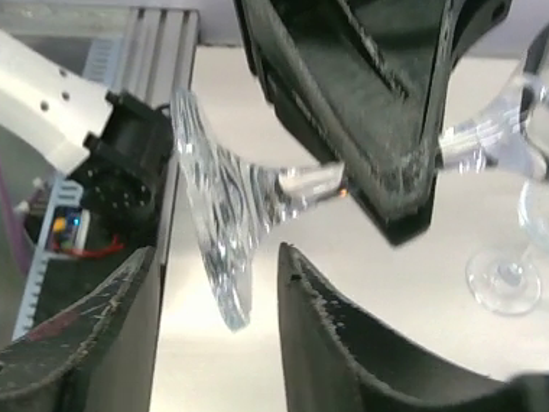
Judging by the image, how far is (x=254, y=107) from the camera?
0.652 metres

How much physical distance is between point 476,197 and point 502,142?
1.543ft

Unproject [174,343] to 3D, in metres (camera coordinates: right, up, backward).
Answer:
(-0.091, -0.123, -0.508)

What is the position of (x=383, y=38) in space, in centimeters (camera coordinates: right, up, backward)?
(3.2, 5.0, -16.8)

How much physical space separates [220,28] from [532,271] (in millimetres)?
475

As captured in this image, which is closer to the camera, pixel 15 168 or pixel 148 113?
pixel 148 113

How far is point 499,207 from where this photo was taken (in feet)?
1.979

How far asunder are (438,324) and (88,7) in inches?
22.29

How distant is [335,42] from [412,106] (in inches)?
1.22

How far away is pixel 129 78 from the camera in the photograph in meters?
0.661

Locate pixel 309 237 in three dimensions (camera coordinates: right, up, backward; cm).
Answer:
(3.4, -3.1, -57.1)

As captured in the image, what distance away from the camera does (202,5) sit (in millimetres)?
722

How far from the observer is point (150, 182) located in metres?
0.464

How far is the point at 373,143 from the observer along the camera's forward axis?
153 mm

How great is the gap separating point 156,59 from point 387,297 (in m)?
0.389

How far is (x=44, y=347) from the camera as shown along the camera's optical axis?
0.267 ft

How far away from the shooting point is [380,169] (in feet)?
0.492

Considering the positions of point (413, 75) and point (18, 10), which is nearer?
point (413, 75)

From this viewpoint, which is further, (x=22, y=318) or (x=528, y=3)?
(x=528, y=3)

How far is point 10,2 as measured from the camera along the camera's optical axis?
0.709 metres

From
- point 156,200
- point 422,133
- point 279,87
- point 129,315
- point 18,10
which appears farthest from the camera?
point 18,10

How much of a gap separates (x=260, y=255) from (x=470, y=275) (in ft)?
0.663

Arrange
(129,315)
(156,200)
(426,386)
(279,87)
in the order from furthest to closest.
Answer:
1. (156,200)
2. (279,87)
3. (129,315)
4. (426,386)
